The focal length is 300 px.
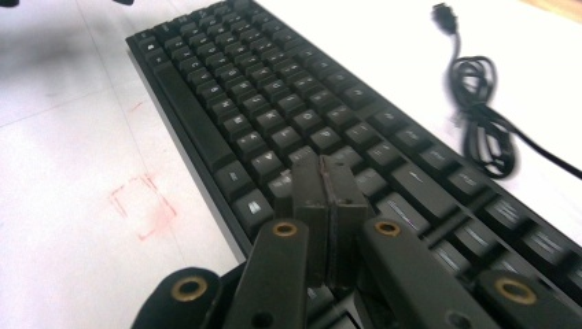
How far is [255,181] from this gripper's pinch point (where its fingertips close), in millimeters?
62

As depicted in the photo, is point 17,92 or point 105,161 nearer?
point 105,161

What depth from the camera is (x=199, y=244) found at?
162mm

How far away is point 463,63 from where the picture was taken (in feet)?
0.773

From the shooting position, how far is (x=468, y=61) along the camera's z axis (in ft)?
0.773

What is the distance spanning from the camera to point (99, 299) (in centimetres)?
14.7

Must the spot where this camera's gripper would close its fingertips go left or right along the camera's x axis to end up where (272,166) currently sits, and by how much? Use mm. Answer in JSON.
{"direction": "left", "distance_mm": 19}

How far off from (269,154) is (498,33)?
255 millimetres

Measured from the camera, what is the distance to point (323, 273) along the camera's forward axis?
0.259 feet

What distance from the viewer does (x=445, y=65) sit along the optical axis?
0.812 ft

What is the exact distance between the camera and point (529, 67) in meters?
0.242

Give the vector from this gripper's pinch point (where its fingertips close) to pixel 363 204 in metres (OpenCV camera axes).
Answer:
(0.010, 0.004, -0.037)

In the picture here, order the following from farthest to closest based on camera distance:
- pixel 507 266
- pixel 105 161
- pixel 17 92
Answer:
pixel 17 92
pixel 105 161
pixel 507 266

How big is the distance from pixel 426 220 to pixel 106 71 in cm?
28.1

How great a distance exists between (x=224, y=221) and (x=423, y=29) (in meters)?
0.255

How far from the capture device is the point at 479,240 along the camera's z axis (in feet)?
0.436

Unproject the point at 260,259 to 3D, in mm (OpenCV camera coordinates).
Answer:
(-6, 19, 60)

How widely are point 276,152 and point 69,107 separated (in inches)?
7.22

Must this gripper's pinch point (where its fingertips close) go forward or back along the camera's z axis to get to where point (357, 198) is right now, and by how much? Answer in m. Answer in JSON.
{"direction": "back", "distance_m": 0.034}

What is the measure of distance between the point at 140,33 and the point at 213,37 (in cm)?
7.0

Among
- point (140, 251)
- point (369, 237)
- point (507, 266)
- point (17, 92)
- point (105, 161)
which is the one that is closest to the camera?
point (369, 237)

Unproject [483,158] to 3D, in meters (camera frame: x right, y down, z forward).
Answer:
(0.118, -0.003, 0.181)

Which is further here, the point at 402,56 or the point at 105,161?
the point at 402,56

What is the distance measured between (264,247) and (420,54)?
0.254 meters

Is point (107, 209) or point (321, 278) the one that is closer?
point (321, 278)

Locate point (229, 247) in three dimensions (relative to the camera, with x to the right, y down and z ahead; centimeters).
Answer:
(-3.2, 4.5, 16.0)

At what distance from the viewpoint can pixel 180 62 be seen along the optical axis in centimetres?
23.4
